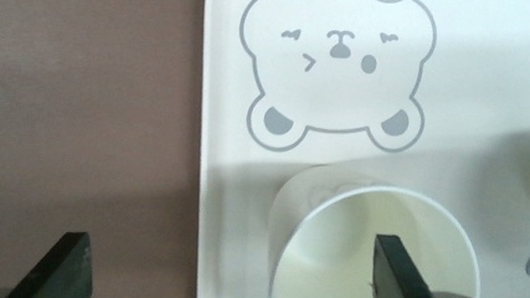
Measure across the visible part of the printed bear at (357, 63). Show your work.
Actual size: about 9.0 cm
Opposite edges: (253, 63), (423, 63)
Size in the image = 423 - 253 = 170 px
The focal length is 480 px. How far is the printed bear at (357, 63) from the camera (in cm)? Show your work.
Distance from the camera = focal length * actual size / size in the image = 480 * 9.0 / 170 = 25.4 cm
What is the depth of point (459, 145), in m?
0.26
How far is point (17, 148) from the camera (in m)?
0.24
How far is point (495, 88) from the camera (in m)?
0.26
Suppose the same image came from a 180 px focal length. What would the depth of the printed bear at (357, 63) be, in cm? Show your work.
Distance from the camera = focal length * actual size / size in the image = 180 * 9.0 / 170 = 9.5 cm
